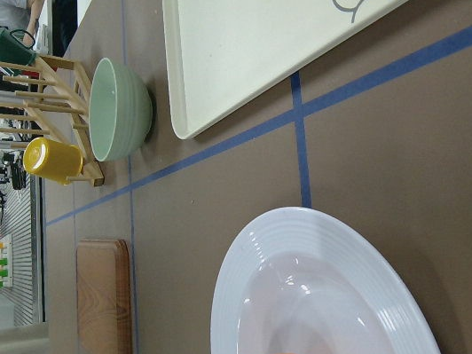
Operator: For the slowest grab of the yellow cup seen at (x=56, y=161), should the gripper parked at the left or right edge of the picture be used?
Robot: Right.
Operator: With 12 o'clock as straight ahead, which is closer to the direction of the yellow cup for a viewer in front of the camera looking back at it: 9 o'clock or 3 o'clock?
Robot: 3 o'clock.
